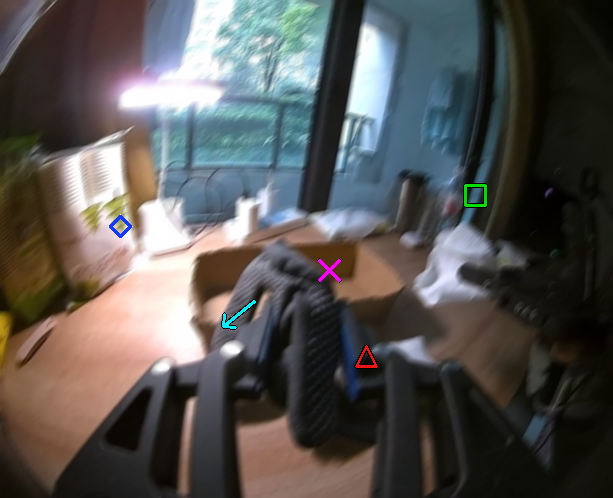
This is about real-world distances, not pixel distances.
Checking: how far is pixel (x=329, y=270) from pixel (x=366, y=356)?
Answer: 312 mm.
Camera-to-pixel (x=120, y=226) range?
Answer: 275 mm.
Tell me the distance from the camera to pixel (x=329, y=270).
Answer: 388 mm.
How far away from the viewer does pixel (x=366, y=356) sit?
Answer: 77 mm.
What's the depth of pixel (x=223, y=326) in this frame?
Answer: 108 mm.
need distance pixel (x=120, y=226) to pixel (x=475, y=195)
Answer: 1361 mm.
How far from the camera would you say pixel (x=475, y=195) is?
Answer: 950 mm.
